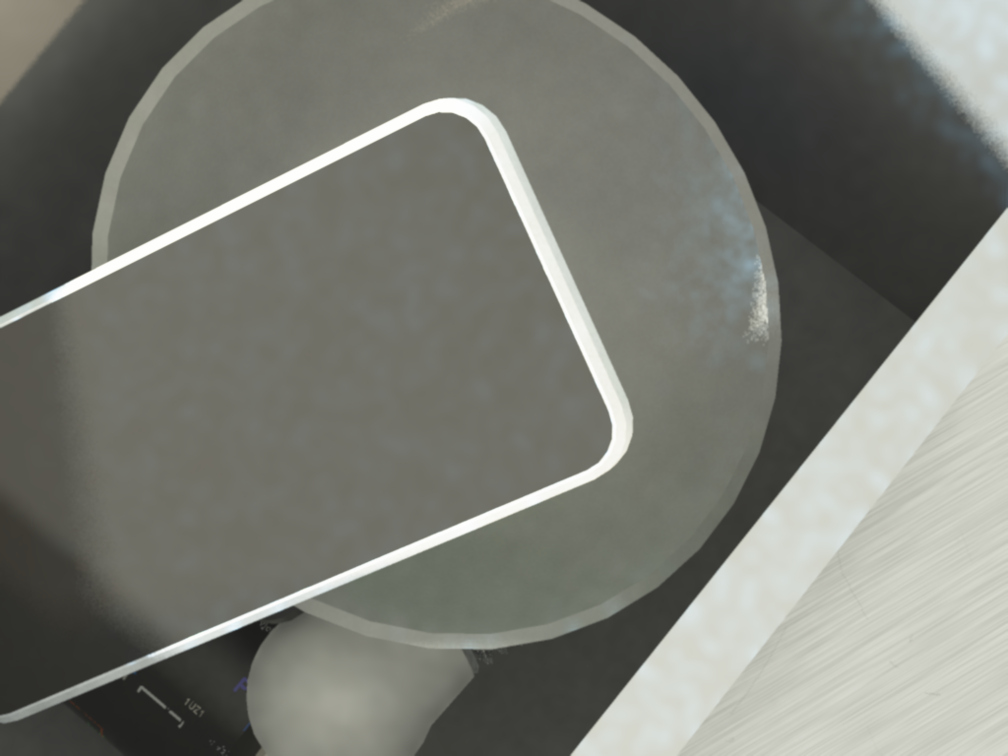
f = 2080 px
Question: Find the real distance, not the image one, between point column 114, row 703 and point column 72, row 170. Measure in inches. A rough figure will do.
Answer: Roughly 5 in.

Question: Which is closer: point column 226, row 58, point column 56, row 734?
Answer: Point column 226, row 58, by the look of it.

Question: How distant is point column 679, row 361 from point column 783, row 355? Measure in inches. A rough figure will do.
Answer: Straight line: 5 in.

